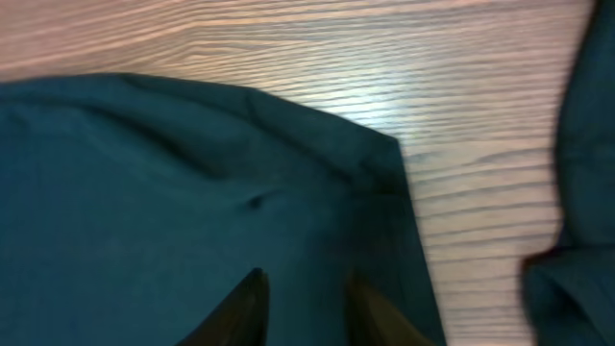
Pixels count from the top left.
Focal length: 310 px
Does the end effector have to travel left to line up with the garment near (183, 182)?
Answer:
yes
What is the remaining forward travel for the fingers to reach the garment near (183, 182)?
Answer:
124 mm ahead.
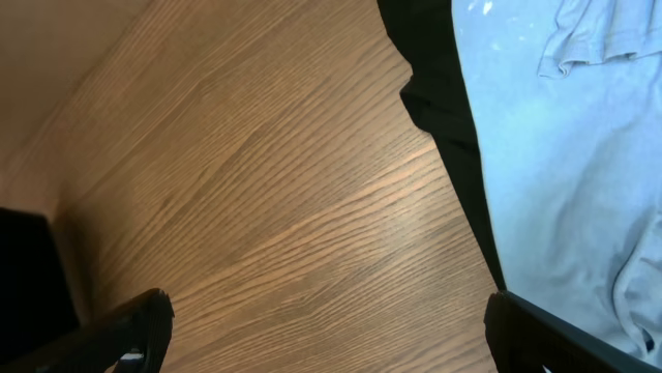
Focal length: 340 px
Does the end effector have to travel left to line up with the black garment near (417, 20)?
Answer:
no
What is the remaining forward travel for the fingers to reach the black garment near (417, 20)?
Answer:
273 mm ahead.
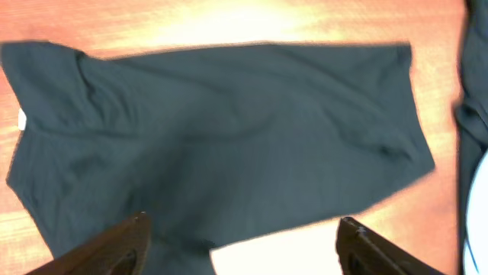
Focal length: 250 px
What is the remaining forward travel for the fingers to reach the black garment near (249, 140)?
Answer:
273 mm ahead.
